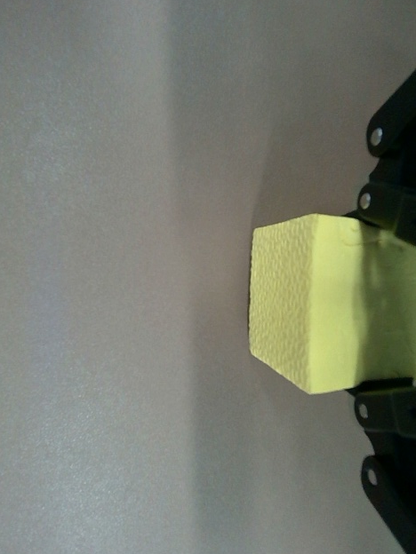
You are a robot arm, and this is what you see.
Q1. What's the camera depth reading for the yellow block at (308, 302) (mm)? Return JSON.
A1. {"answer_mm": 115}

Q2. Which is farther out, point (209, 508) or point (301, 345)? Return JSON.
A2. {"answer": "point (209, 508)"}

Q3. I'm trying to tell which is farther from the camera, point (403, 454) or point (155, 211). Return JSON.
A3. {"answer": "point (155, 211)"}

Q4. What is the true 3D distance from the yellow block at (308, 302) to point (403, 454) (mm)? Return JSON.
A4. {"answer_mm": 53}

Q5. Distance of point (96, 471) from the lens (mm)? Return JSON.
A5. {"answer_mm": 162}

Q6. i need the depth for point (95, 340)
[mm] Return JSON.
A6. {"answer_mm": 159}

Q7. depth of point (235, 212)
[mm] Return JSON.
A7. {"answer_mm": 169}

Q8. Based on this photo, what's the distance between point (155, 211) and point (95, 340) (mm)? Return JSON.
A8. {"answer_mm": 65}

